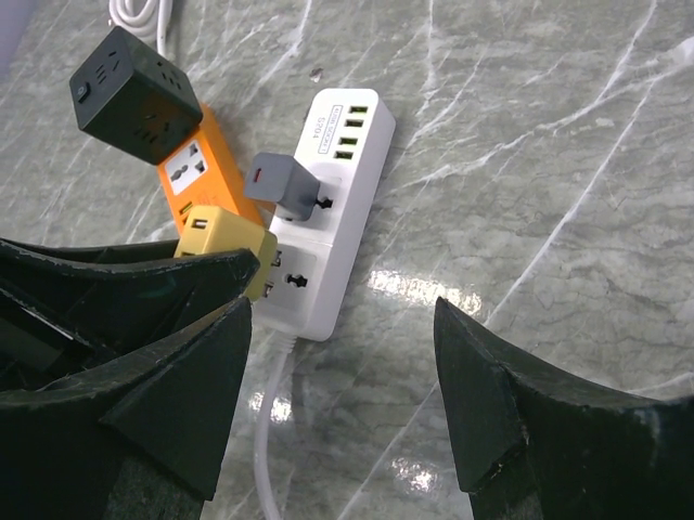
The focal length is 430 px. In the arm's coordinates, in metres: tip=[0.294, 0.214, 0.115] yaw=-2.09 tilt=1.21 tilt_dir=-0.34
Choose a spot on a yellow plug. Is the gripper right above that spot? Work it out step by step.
Yellow plug: pixel (213, 230)
Going straight down, the gripper lands at: (428, 340)
Offset right in the image ≈ -0.078 m
Offset up in the image ≈ 0.048 m
Image right, in the arm's axes = (cos(yaw), sin(yaw)) = (cos(-2.09), sin(-2.09)) = (-0.496, -0.868)
Image up, in the arm's axes = (-sin(yaw), cos(yaw)) = (0.868, -0.496)
Move = offset right × image right + offset up × image up = -0.078 × (-0.496, -0.868) + 0.048 × (0.868, -0.496) = (0.080, 0.044) m
Goal = tip + move = (0.294, 0.214) + (0.080, 0.044) = (0.374, 0.258) m
Length of the move = √(0.080² + 0.044²) = 0.091 m
Lined up (within 0.02 m)? 0.091 ≥ 0.02, so no
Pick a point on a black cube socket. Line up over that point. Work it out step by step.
Black cube socket: pixel (136, 102)
Going straight down, the gripper lands at: (428, 340)
Offset right in the image ≈ -0.167 m
Offset up in the image ≈ 0.155 m
Image right, in the arm's axes = (cos(yaw), sin(yaw)) = (cos(-2.09), sin(-2.09)) = (-0.496, -0.868)
Image up, in the arm's axes = (-sin(yaw), cos(yaw)) = (0.868, -0.496)
Move = offset right × image right + offset up × image up = -0.167 × (-0.496, -0.868) + 0.155 × (0.868, -0.496) = (0.217, 0.068) m
Goal = tip + move = (0.294, 0.214) + (0.217, 0.068) = (0.511, 0.282) m
Length of the move = √(0.217² + 0.068²) = 0.227 m
Lined up to begin with (within 0.02 m)? 0.227 ≥ 0.02, so no
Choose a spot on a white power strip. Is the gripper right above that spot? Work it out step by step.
White power strip: pixel (348, 130)
Going straight down, the gripper lands at: (428, 340)
Offset right in the image ≈ -0.034 m
Offset up in the image ≈ 0.127 m
Image right, in the arm's axes = (cos(yaw), sin(yaw)) = (cos(-2.09), sin(-2.09)) = (-0.496, -0.868)
Image up, in the arm's axes = (-sin(yaw), cos(yaw)) = (0.868, -0.496)
Move = offset right × image right + offset up × image up = -0.034 × (-0.496, -0.868) + 0.127 × (0.868, -0.496) = (0.127, -0.033) m
Goal = tip + move = (0.294, 0.214) + (0.127, -0.033) = (0.421, 0.181) m
Length of the move = √(0.127² + (-0.033)²) = 0.131 m
Lined up (within 0.02 m)? 0.131 ≥ 0.02, so no
